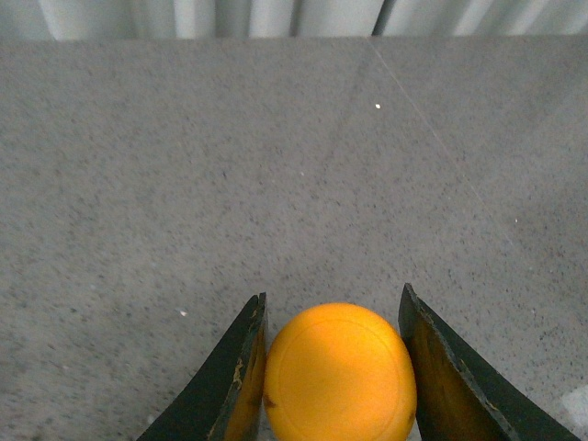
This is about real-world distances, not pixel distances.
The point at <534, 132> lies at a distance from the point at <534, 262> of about 20 cm.
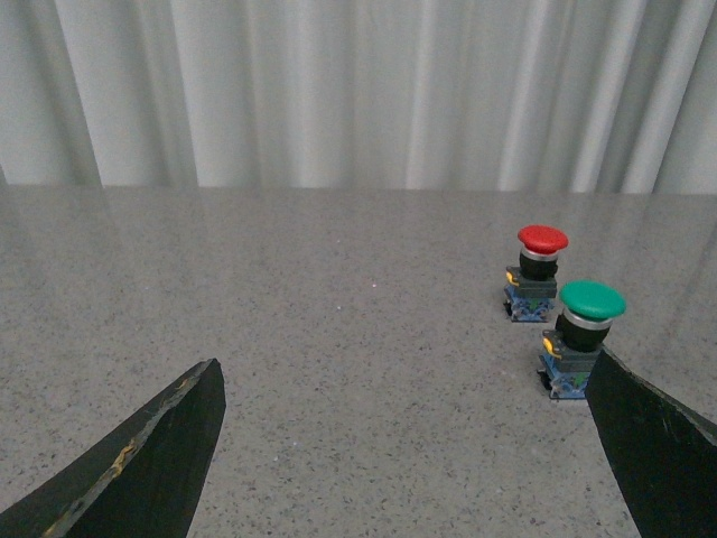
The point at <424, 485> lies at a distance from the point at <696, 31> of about 68 cm.
